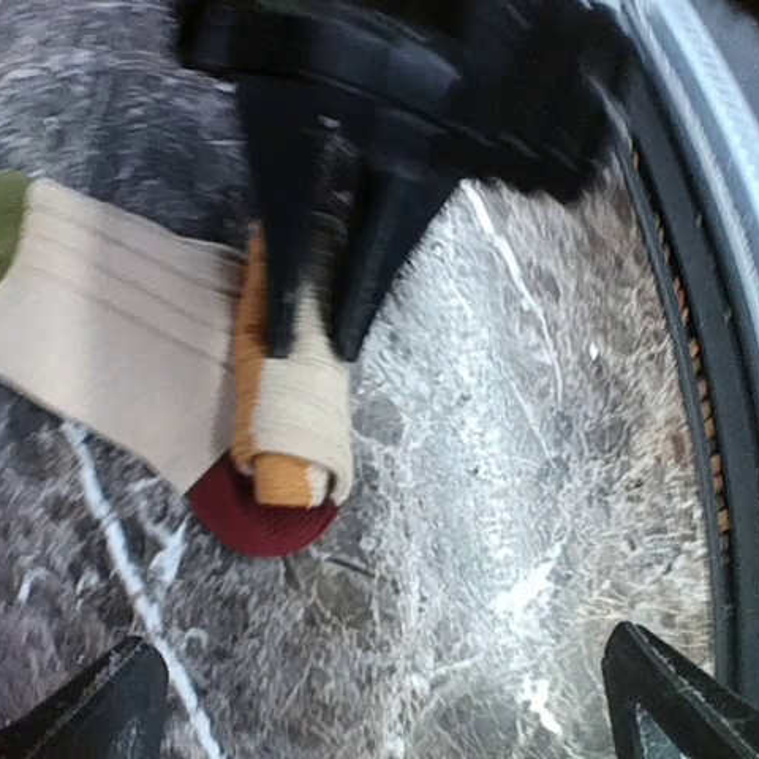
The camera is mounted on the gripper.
Input: Shift the hand to face the sock seen at (97, 312): how much over and up or down?
[a] left by 10 centimeters and up by 4 centimeters
[b] right by 10 centimeters and up by 4 centimeters
[c] right by 10 centimeters and down by 4 centimeters
[d] left by 10 centimeters and down by 4 centimeters
Output: [a]
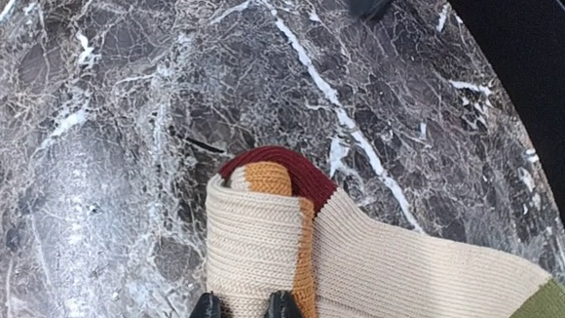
Input: Shift the hand to face the sock seen at (395, 298): how much over and up or down?
[a] right by 6 centimeters and down by 1 centimeter
[b] left by 6 centimeters and down by 1 centimeter
Output: [a]
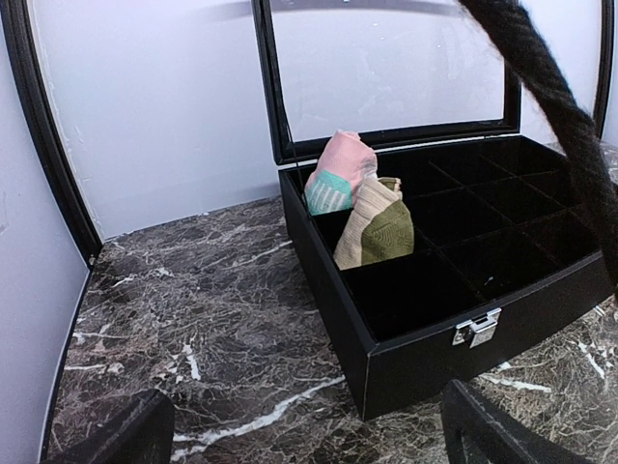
Input: Shift the hand to face the sock seen at (346, 161): how much over and up or down?
[a] right by 4 centimeters and up by 3 centimeters
[b] right by 4 centimeters and down by 3 centimeters
[c] left by 4 centimeters and down by 3 centimeters
[d] left by 4 centimeters and up by 3 centimeters
Output: [a]
